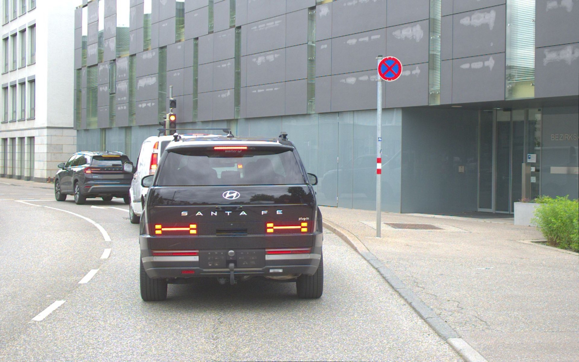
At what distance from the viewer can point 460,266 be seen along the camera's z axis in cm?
1375

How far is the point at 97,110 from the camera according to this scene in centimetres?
5344

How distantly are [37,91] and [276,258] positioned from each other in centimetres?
5864

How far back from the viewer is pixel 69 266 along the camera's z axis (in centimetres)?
1450

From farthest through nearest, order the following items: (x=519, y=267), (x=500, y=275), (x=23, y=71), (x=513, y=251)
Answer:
(x=23, y=71) → (x=513, y=251) → (x=519, y=267) → (x=500, y=275)

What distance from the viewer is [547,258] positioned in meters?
15.2

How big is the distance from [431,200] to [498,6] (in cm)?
609

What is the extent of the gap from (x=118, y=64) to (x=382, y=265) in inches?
1493

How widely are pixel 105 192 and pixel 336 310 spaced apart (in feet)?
72.3

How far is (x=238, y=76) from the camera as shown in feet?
121

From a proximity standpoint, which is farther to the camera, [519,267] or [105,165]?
[105,165]

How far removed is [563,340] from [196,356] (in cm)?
303

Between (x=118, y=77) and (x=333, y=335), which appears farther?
(x=118, y=77)

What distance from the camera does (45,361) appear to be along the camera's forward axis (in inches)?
304

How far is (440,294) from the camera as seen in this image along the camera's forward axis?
36.7 ft

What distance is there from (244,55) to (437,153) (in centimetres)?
1120

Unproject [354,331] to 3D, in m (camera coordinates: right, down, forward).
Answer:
(0.58, 1.34, 9.02)

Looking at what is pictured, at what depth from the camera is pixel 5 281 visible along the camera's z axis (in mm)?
13014

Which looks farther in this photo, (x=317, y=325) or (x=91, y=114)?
(x=91, y=114)

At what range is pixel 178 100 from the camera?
41048 mm

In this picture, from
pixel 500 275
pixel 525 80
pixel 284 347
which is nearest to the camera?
pixel 284 347

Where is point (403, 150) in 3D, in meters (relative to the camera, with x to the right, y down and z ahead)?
(3.08, -0.72, 27.43)

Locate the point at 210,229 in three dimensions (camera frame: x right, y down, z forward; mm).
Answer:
(-722, 489, 9725)
